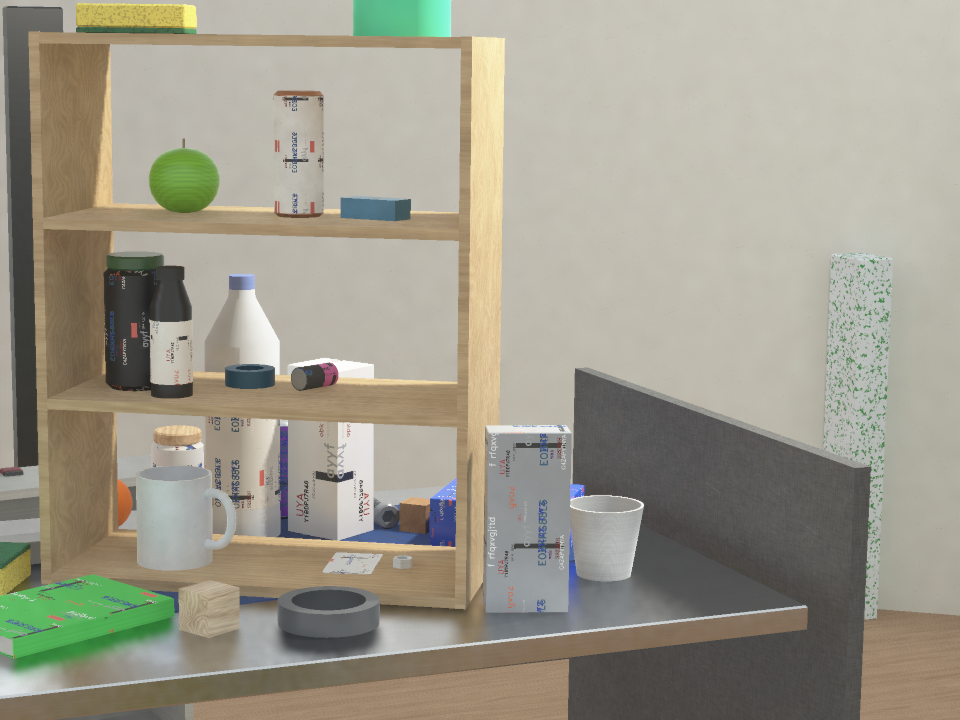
Q1. dist the can at (298,153) to the cup at (604,535) (m)? Digits only.
A1. 0.53

Q2. Tell me the distance between the spot at pixel (316,154) and the book at (74,613). (Unit: m) Digits only.
A2. 0.54

Q3. is the spot at pixel (130,515) nearer to camera compared to the book at (74,613)
(Y/N)
A3. N

Q4. Checking: how far is the spot at pixel (502,577) from the spot at pixel (87,688) (m)? Digits only.
A4. 0.46

Q5. Can you tell me which is farther away, the spot at pixel (607,513) or the spot at pixel (214,50)?
A5. spot at pixel (214,50)

Q6. How far into the scene is the can at (298,153), counting from the camera (m)? Digits only.
A6. 2.09

Q7. Checking: how far is the cup at (604,535) from my camera right now (m)? Digits only.
A7. 2.15

Q8. Checking: how far is the spot at pixel (87,688) from my camera right now (m)? Digits only.
A8. 1.79

